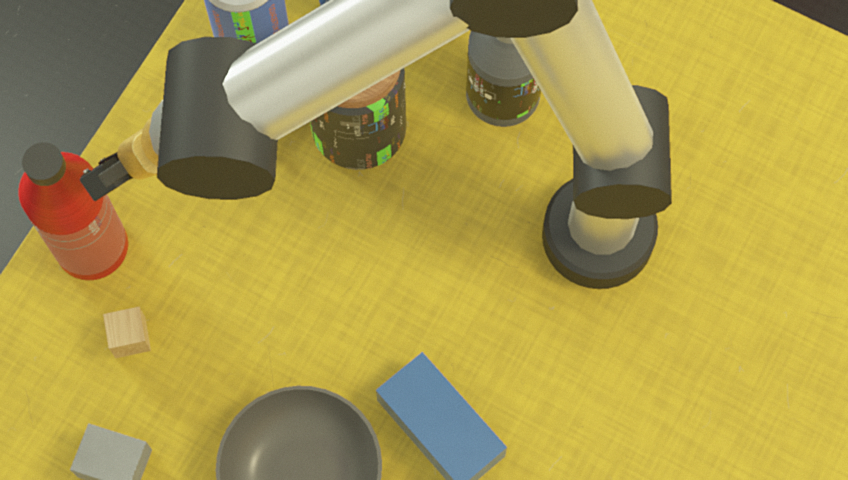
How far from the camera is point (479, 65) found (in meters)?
1.330

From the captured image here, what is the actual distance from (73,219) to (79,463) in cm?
19.7

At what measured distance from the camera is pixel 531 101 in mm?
1389

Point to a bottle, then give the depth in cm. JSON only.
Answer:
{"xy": [499, 82], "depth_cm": 133.5}

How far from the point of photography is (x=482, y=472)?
1.299 metres

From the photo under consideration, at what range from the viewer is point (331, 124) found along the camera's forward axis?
1318 millimetres

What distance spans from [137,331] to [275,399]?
5.00 inches

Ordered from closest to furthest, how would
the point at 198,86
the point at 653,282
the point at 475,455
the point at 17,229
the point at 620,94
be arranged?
the point at 198,86 → the point at 620,94 → the point at 475,455 → the point at 653,282 → the point at 17,229

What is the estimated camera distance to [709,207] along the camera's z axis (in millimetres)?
1392

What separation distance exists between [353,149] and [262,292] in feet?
0.468

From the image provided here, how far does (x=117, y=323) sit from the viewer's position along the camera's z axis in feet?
4.355

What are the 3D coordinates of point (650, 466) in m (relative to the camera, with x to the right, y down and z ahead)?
(0.183, 0.183, 1.316)

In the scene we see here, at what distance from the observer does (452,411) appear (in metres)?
1.297

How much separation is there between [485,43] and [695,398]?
337 mm

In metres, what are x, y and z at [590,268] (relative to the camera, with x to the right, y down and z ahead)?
(0.137, 0.023, 1.337)

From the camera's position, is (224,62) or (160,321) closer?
(224,62)

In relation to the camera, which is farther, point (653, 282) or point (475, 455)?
point (653, 282)

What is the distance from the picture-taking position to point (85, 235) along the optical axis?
1280 mm
